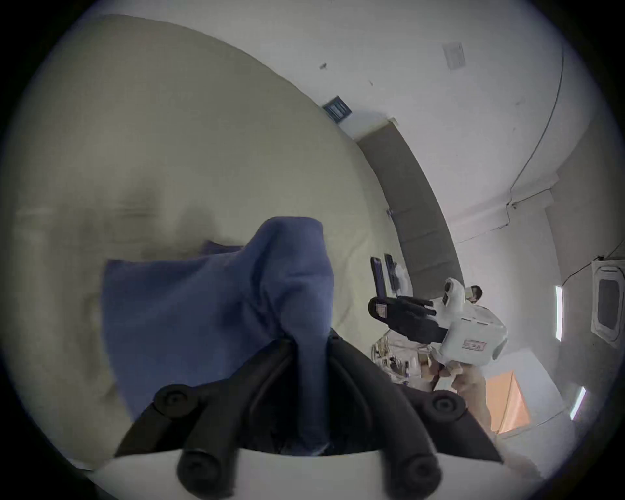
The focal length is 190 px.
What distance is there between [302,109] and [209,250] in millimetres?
707

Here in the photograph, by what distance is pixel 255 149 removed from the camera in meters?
0.321

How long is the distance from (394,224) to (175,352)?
40.15 inches

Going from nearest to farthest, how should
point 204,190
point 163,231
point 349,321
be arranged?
1. point 163,231
2. point 204,190
3. point 349,321

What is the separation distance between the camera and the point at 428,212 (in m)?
0.833

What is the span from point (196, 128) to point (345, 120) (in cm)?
113.7

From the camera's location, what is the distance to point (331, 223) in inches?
18.18

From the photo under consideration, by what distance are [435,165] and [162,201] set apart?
2.352 meters

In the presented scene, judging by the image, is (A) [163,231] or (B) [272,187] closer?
(A) [163,231]

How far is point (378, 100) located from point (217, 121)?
44.50 inches

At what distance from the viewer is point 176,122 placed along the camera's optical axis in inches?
7.50

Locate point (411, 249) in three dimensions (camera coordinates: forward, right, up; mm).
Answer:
(871, 511, 5)

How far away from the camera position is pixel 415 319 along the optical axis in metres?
0.213

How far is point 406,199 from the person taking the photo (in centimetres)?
90.6

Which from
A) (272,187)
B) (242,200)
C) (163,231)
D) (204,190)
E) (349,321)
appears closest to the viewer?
(163,231)

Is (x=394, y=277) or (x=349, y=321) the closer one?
(x=349, y=321)

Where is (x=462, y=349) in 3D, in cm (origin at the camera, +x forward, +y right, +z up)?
(16.6, 19.7, -13.0)

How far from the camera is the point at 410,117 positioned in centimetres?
101.9

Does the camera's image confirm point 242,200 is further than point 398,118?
No

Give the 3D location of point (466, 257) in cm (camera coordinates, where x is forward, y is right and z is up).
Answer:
(403.7, 432.2, -19.3)

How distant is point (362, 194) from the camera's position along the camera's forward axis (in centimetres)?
73.6

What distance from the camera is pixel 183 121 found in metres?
0.200

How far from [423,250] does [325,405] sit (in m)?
0.948
